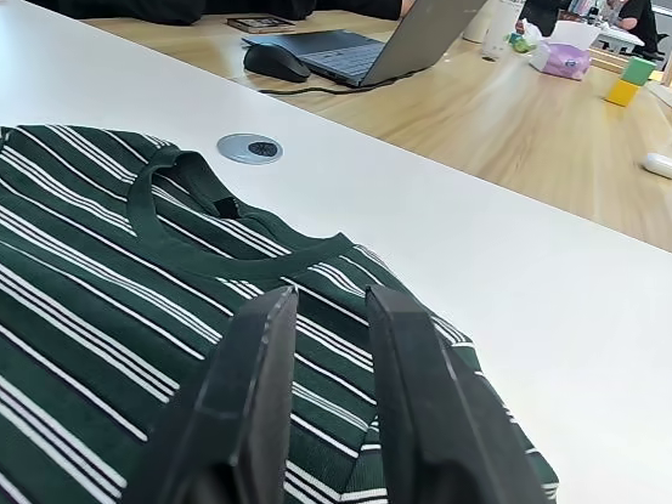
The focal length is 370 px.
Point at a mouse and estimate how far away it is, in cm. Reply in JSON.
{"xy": [275, 62], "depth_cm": 52.8}
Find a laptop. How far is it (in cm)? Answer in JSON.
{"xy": [402, 35], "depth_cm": 53.3}
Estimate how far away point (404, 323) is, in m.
0.07
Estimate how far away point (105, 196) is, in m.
0.25
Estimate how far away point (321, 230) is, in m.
0.28
